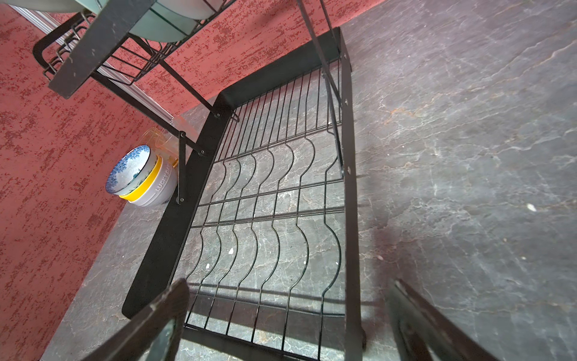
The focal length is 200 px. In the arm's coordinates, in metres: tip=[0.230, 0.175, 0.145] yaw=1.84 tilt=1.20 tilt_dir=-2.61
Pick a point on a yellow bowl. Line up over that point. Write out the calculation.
Yellow bowl: pixel (135, 194)
Spot straight below the gripper: (364, 314)
Gap right in the picture ≈ -0.392 m
Gap up in the picture ≈ 0.210 m
Picture right, in the arm's axes = (cos(yaw), sin(yaw)) = (cos(1.84), sin(1.84)) = (-0.266, 0.964)
Picture up, in the arm's axes = (-sin(yaw), cos(yaw)) = (-0.964, -0.266)
Move = gap right * picture right + gap up * picture up = -0.392 * (-0.266, 0.964) + 0.210 * (-0.964, -0.266) = (-0.098, -0.434) m
New position = tip + move = (0.230, 0.175) + (-0.098, -0.434) = (0.132, -0.259) m
Length of the move = sqrt((-0.098)^2 + (-0.434)^2) = 0.445 m
Lined up before the move (within 0.02 m)? 0.445 >= 0.02, so no
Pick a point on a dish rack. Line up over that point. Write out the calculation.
Dish rack: pixel (263, 198)
Spot straight below the gripper: (364, 314)
Gap right in the picture ≈ -0.116 m
Gap up in the picture ≈ 0.148 m
Picture right, in the arm's axes = (cos(yaw), sin(yaw)) = (cos(1.84), sin(1.84)) = (-0.266, 0.964)
Picture up, in the arm's axes = (-sin(yaw), cos(yaw)) = (-0.964, -0.266)
Move = gap right * picture right + gap up * picture up = -0.116 * (-0.266, 0.964) + 0.148 * (-0.964, -0.266) = (-0.112, -0.151) m
New position = tip + move = (0.230, 0.175) + (-0.112, -0.151) = (0.118, 0.024) m
Length of the move = sqrt((-0.112)^2 + (-0.151)^2) = 0.188 m
Lined up before the move (within 0.02 m)? 0.188 >= 0.02, so no
